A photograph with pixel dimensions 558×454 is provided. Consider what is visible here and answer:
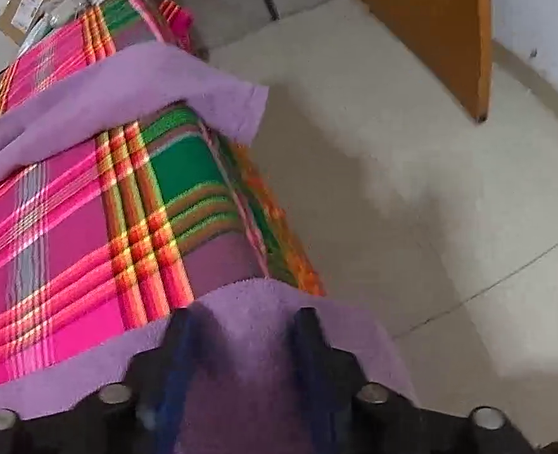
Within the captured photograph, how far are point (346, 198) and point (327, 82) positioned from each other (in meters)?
0.505

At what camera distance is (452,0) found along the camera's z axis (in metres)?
0.786

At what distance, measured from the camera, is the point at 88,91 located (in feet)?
0.760

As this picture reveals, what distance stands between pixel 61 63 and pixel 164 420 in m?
0.391

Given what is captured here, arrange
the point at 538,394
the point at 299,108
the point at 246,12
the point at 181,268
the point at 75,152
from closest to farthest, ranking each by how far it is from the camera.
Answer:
the point at 181,268 → the point at 75,152 → the point at 538,394 → the point at 299,108 → the point at 246,12

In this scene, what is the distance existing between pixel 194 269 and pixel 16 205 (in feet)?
0.514

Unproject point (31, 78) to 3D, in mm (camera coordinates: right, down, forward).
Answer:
(-277, -168, 350)

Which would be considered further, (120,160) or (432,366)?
(432,366)

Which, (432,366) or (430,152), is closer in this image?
(432,366)

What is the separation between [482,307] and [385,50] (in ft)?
3.197

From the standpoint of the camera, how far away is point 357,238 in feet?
3.034

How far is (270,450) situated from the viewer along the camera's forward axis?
0.109m

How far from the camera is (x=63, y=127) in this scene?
8.61 inches

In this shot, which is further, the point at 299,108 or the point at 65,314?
the point at 299,108

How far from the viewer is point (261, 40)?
1.563 metres

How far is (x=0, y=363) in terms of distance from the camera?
0.468 feet

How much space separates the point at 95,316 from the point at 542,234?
3.034 ft

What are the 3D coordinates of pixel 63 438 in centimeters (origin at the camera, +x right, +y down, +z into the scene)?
(-4.2, 4.3, 6.1)

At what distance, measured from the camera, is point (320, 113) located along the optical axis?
1196mm

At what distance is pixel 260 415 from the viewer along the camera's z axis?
4.43 inches

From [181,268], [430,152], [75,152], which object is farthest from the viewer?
[430,152]

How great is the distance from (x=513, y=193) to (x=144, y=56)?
2.959 ft

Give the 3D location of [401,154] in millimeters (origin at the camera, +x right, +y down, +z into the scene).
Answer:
(336, -195, 1013)
